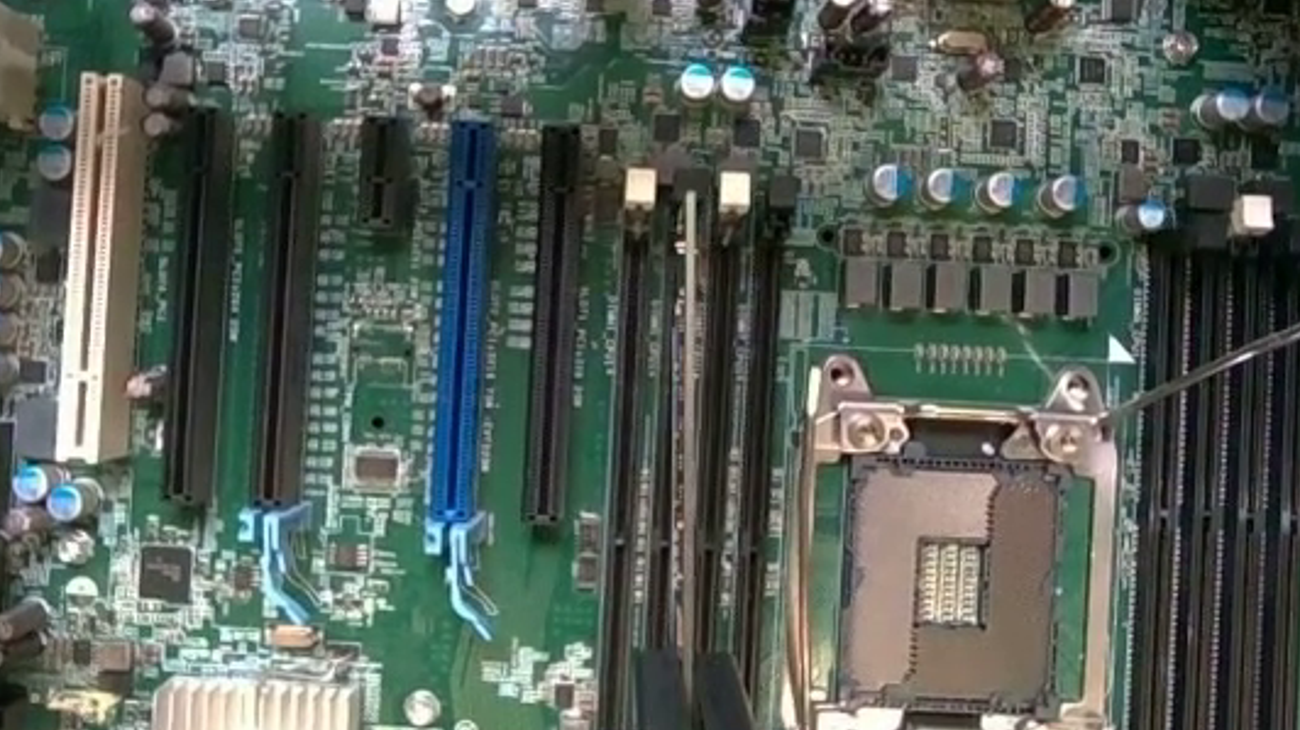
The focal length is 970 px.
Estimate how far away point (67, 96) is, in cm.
22.5
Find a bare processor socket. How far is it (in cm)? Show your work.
Position in the image: (956, 570)
Endpoints: (844, 556), (1112, 572)
Span in the image = √((1112 − 844)² + (572 − 556)²) = 268 px
Real span ≈ 6.4 cm
Depth = focal length × real span ÷ span in the image = 970 × 6.4 ÷ 268 = 23.2 cm
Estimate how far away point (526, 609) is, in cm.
22.5
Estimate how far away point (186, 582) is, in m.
0.224
